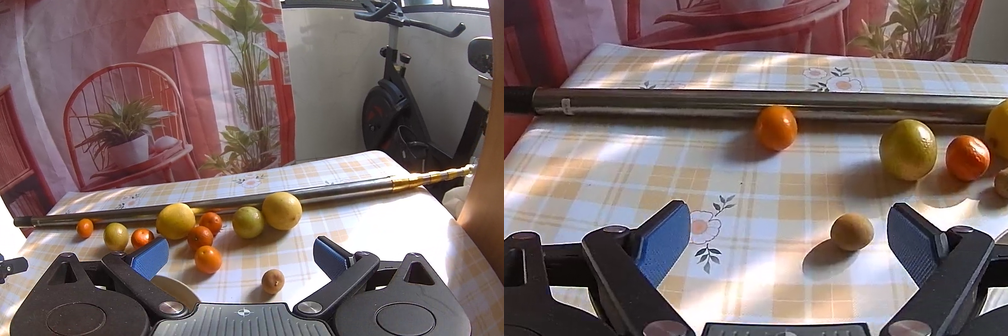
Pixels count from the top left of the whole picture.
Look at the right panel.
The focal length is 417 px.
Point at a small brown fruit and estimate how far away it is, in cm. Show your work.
Pixel: (851, 232)
Opposite edges: (836, 247), (866, 217)
Apparent size = sqrt((866 - 836)**2 + (247 - 217)**2) = 42 px
Real size ~ 2.8 cm
Distance from the camera = focal length * real size / apparent size = 417 * 2.8 / 42 = 27.8 cm
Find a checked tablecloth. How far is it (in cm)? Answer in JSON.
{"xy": [616, 178], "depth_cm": 32.0}
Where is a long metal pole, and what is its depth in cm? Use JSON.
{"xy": [739, 103], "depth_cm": 37.8}
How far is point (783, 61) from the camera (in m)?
0.500
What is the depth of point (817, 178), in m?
0.330
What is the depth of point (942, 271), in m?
0.079
